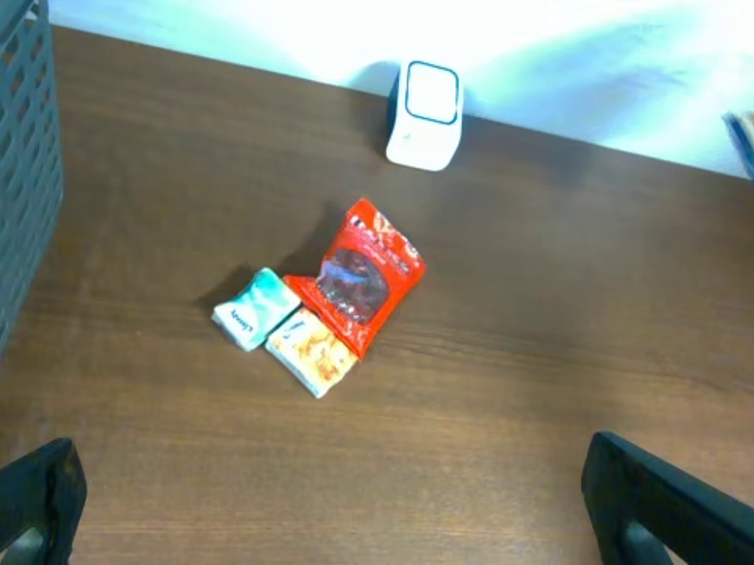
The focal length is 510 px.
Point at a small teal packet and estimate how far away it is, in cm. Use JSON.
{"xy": [253, 313], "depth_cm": 48.7}
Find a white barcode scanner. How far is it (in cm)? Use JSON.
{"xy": [424, 96], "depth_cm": 65.9}
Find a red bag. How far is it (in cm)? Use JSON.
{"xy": [373, 264], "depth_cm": 54.5}
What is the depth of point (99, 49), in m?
0.66
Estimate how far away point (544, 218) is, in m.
0.71
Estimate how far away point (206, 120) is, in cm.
64.3
